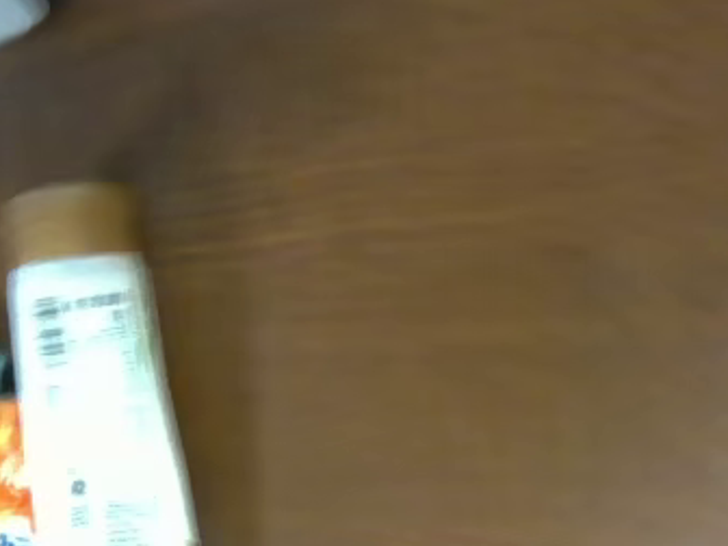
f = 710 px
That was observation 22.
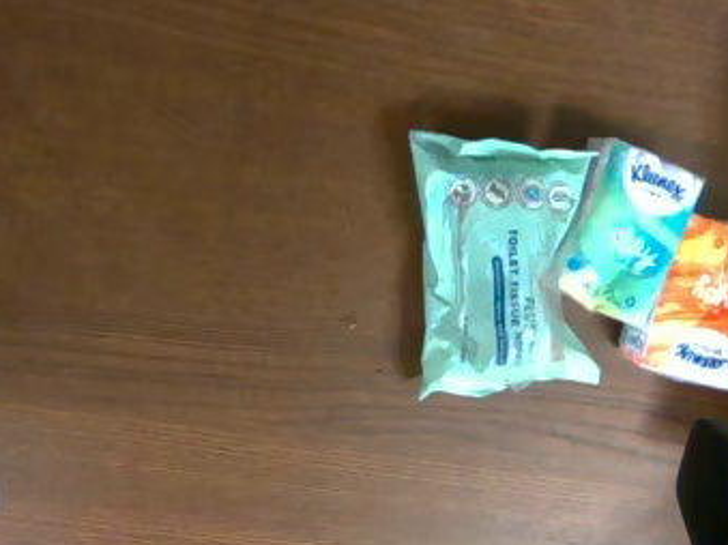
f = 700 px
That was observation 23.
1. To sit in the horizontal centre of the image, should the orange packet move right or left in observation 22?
right
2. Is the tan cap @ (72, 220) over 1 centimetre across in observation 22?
Yes
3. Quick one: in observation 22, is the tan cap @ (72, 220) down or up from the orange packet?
up
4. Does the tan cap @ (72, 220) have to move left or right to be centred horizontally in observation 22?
right
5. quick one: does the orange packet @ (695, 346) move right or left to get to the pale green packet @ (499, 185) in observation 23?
left
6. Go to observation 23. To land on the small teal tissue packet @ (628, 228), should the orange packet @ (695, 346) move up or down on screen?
up
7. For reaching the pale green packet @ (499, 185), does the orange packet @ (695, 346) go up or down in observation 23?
up
